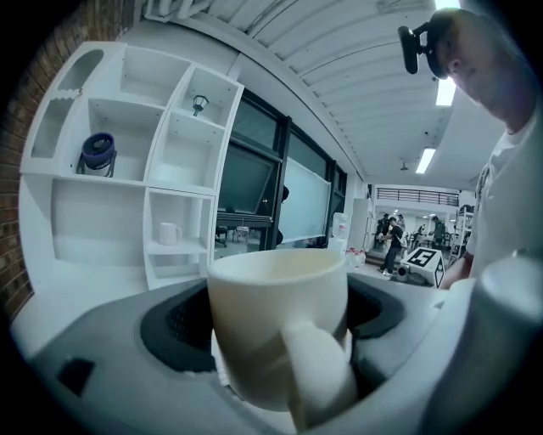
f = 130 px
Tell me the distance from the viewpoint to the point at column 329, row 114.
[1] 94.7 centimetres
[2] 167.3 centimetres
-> 2
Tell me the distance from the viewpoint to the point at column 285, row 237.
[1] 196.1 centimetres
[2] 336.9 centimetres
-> 1
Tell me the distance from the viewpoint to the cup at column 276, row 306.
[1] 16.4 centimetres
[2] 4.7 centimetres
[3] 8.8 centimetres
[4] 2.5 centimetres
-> 2
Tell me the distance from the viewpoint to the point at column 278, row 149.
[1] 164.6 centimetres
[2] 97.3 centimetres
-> 1
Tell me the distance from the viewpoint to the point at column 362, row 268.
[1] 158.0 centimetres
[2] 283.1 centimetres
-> 2
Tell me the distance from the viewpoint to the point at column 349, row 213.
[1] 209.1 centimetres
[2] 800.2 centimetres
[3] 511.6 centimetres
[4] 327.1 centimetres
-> 4
